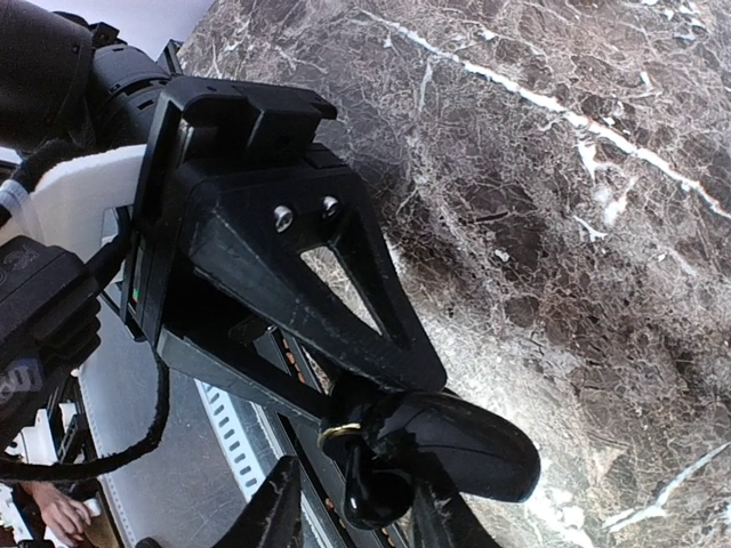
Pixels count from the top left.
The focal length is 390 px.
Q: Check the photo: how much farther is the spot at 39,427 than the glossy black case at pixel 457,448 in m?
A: 0.562 m
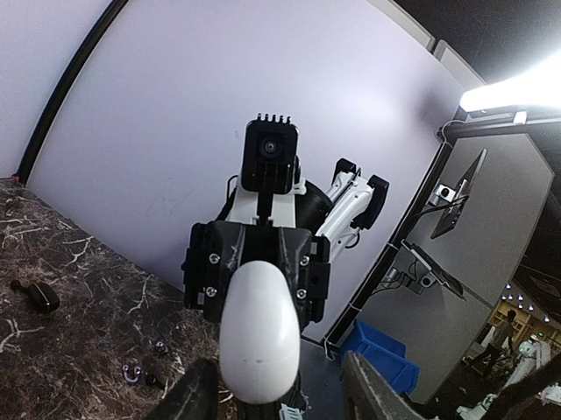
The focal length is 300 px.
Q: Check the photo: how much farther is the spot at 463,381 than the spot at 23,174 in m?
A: 2.488 m
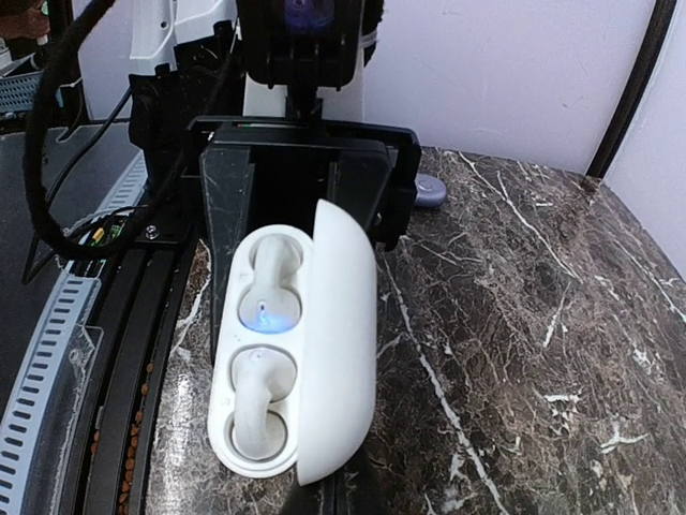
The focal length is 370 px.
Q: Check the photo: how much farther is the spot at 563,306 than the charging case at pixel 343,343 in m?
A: 0.262 m
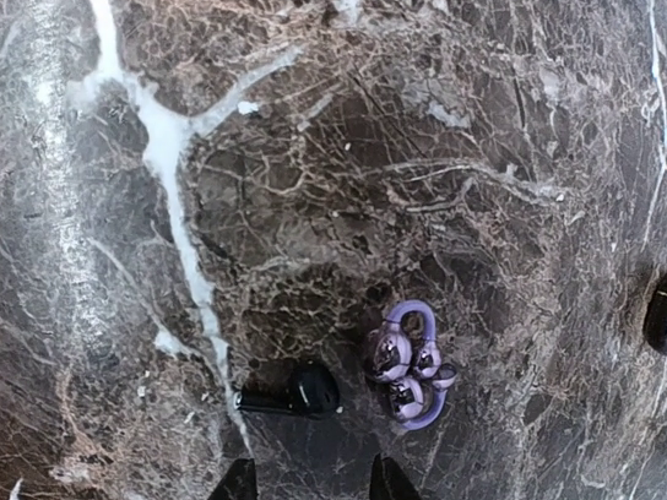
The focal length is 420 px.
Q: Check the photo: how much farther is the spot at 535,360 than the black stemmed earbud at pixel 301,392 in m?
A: 0.040 m
